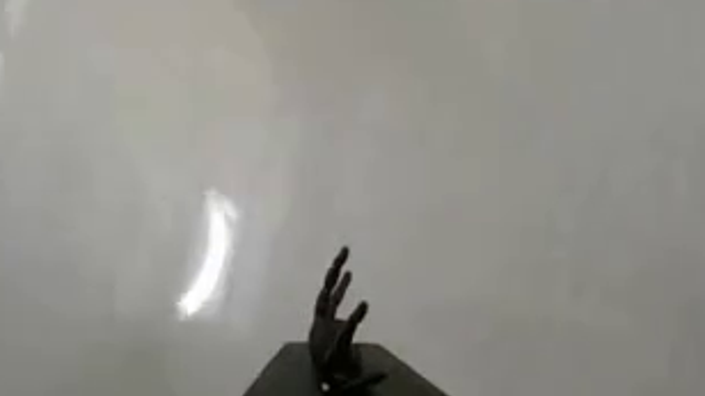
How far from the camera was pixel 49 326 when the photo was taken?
6.18 inches

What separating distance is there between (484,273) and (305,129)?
0.062 meters

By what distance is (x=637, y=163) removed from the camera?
0.744 ft

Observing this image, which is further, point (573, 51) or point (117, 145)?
point (573, 51)

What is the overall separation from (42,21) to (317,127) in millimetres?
70

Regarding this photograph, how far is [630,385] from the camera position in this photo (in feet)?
0.710

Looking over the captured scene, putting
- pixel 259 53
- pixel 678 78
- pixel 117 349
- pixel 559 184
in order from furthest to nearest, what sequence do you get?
1. pixel 678 78
2. pixel 559 184
3. pixel 259 53
4. pixel 117 349

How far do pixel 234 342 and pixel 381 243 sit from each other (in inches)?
1.79

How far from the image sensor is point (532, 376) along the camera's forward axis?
0.204 m

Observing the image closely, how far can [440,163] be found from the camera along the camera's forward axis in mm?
201

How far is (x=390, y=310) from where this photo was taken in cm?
19.0

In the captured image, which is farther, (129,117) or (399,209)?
(399,209)

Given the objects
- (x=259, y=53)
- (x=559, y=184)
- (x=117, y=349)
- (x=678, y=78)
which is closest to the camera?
(x=117, y=349)

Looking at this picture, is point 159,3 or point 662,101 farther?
point 662,101

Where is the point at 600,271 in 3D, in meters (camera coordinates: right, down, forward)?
(0.069, 0.021, 0.217)

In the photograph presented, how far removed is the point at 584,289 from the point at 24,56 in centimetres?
15.9

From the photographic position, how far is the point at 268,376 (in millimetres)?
91

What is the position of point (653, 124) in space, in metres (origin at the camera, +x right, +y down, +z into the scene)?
(0.087, -0.021, 0.231)

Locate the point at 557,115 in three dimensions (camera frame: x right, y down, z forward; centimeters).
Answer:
(5.7, -2.3, 21.8)

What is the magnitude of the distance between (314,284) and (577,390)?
8.2cm

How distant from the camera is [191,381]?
0.550ft

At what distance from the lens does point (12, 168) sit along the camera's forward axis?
158mm

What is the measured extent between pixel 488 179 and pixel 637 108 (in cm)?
5.6
